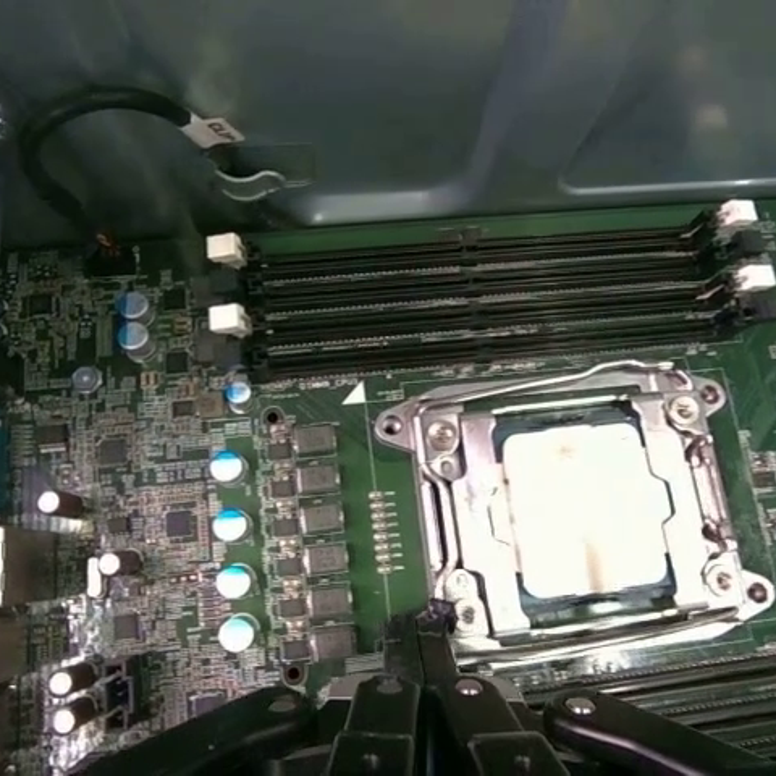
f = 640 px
distance from camera to the cpu? Measure in mm.
The camera is 170 millimetres from the cpu.
The cpu width? Measure in mm.
About 44 millimetres, judging by the image.
In this picture, how far from the camera is the motherboard? Measure in mm.
172 millimetres or so.
